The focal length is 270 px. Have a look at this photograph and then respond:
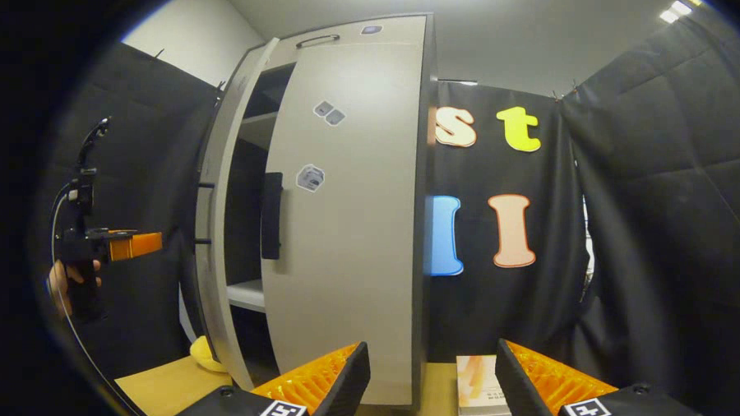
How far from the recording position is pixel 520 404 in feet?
0.229

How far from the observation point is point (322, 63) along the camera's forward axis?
46.5 centimetres

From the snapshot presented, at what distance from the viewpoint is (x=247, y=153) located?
2.421ft

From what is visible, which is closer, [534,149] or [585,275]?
[585,275]

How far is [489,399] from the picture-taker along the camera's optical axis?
14.95 inches

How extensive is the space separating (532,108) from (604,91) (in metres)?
0.413

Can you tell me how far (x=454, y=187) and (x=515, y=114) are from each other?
541 mm

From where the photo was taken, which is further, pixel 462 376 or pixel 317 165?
pixel 462 376

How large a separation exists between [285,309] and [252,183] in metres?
0.498

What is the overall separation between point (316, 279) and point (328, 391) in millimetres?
337

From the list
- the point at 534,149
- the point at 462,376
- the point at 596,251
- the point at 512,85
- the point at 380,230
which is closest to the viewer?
the point at 380,230

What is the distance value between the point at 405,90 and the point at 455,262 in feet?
1.989

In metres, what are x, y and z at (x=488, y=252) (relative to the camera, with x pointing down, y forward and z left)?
(0.185, 0.871, -0.434)

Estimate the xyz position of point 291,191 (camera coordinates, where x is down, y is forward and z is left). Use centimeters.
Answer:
(-3.3, 43.5, 13.6)

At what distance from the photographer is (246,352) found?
0.581 meters

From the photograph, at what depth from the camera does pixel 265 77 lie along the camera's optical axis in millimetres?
626

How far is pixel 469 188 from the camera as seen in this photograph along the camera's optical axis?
0.945 m

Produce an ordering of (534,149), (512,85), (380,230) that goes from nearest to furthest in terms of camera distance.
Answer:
(380,230)
(534,149)
(512,85)

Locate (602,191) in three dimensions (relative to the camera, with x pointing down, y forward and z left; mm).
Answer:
(-101, 679, -840)

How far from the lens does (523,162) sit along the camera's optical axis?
0.941 meters

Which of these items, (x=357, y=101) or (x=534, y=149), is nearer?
(x=357, y=101)

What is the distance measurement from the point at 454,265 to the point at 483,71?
1.163 m

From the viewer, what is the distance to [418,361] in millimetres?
380
